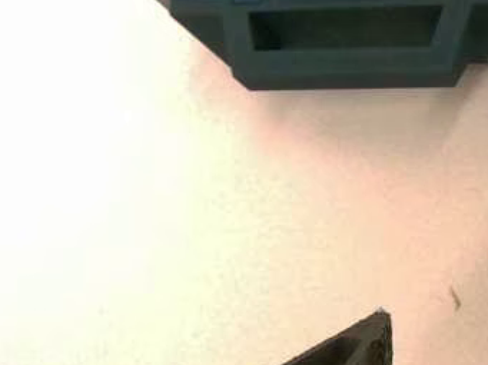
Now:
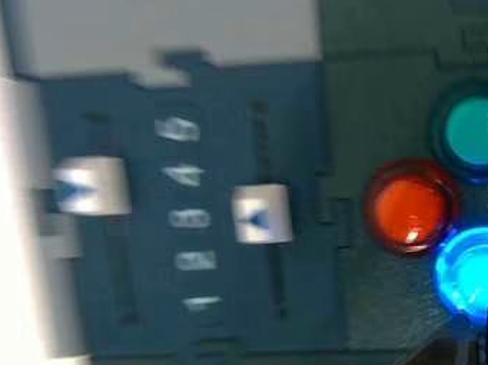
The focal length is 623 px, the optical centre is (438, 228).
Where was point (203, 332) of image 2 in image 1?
out of view
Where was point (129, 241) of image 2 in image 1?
out of view
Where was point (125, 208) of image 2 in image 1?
out of view
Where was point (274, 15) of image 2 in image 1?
out of view
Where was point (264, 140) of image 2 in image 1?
out of view
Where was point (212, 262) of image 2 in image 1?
out of view
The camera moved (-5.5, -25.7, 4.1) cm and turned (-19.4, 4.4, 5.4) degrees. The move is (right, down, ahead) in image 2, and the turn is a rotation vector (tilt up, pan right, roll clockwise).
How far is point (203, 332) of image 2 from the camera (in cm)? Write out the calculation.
Match in image 1: out of view, so can't triangulate
Depth by eye ≈ 21.6 cm
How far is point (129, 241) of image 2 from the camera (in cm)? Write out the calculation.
Match in image 1: out of view, so can't triangulate
Depth by eye ≈ 21.1 cm
